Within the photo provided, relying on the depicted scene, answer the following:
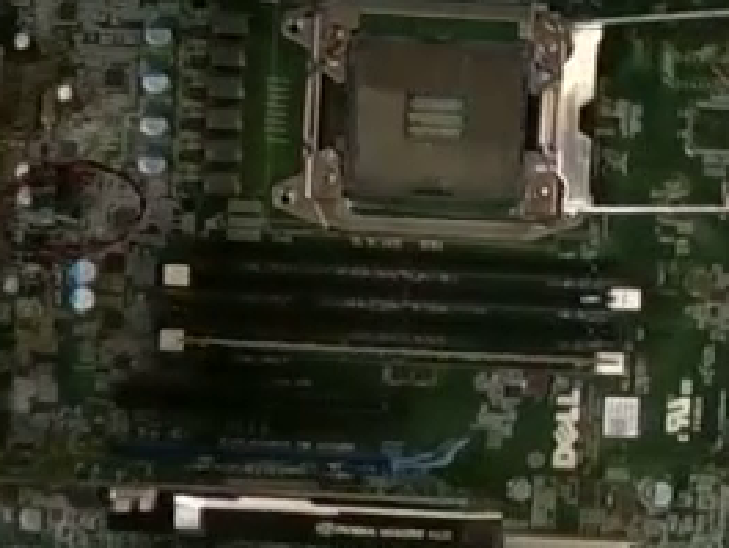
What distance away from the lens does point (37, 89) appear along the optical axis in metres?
0.356

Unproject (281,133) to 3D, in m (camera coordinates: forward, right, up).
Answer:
(0.365, -0.028, 0.045)

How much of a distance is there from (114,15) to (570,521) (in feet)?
0.743

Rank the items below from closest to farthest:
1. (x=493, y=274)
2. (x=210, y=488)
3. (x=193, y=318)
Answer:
1. (x=210, y=488)
2. (x=193, y=318)
3. (x=493, y=274)

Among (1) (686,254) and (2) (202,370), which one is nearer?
(2) (202,370)

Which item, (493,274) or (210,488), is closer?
(210,488)

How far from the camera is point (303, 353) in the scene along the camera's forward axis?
359 millimetres

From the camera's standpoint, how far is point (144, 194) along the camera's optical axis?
1.176 feet

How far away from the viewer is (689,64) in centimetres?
38.4

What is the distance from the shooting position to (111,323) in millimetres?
353

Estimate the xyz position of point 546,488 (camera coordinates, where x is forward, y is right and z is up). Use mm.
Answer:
(368, 60, -72)

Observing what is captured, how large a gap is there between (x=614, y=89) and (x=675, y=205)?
43mm

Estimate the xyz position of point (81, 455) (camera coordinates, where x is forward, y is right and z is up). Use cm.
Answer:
(35.1, -9.4, -6.0)

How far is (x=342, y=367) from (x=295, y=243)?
44 mm

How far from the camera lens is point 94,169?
1.170 feet

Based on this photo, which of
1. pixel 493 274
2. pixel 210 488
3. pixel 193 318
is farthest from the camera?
pixel 493 274

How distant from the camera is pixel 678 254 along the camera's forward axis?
0.379 metres

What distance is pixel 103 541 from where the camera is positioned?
348 millimetres

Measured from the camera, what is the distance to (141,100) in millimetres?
361

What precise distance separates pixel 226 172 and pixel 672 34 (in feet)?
0.505

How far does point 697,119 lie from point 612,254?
0.173 feet

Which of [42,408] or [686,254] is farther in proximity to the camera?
[686,254]

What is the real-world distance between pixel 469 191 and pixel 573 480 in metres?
0.102
